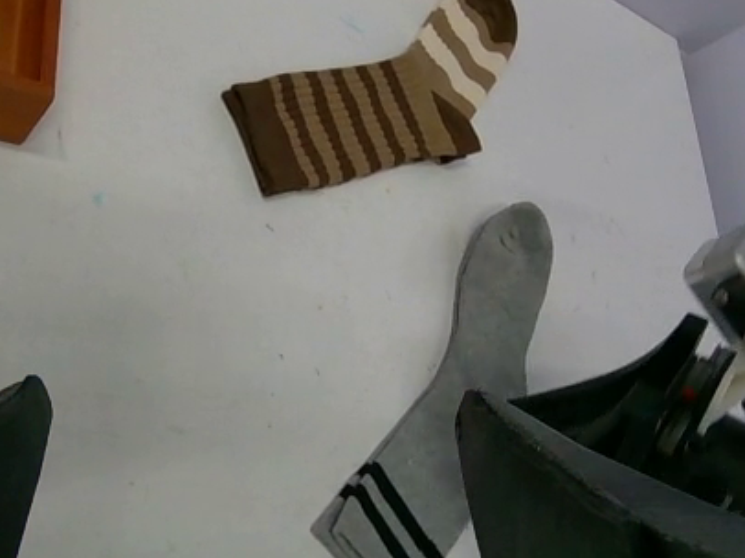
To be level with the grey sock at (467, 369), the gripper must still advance 20.3 cm.
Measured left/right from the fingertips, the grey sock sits 13.0 cm right.
